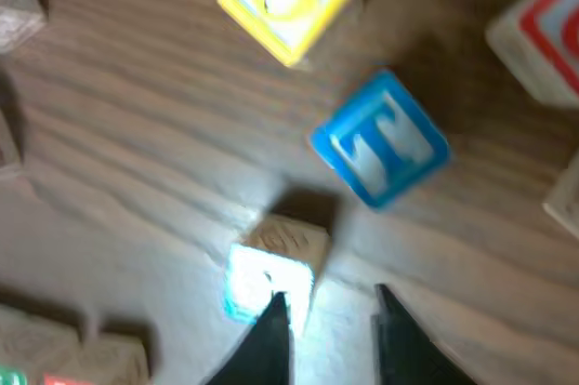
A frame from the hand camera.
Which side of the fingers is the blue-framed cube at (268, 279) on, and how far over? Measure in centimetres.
It's 1.8 centimetres to the left.
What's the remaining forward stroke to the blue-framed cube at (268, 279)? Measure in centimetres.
2.5 centimetres or so.
